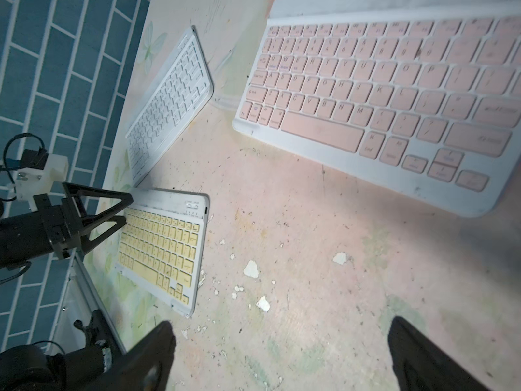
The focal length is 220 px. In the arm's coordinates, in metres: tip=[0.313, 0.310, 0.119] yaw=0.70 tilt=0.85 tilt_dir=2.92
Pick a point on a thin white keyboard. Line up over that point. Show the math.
Thin white keyboard: pixel (183, 93)
Where the gripper would land: (350, 290)
Gap right in the picture ≈ -0.254 m
Gap up in the picture ≈ 0.261 m
Picture right, in the arm's axes = (cos(yaw), sin(yaw)) = (cos(0.70), sin(0.70)) = (0.765, 0.644)
Picture up, in the arm's axes = (-sin(yaw), cos(yaw)) = (-0.644, 0.765)
Move = gap right × picture right + gap up × picture up = -0.254 × (0.765, 0.644) + 0.261 × (-0.644, 0.765) = (-0.362, 0.036) m
Goal = tip + move = (0.313, 0.310) + (-0.362, 0.036) = (-0.049, 0.346) m
Length of the move = √((-0.362)² + 0.036²) = 0.364 m
Lined up before moving (within 0.02 m)? 0.364 ≥ 0.02, so no
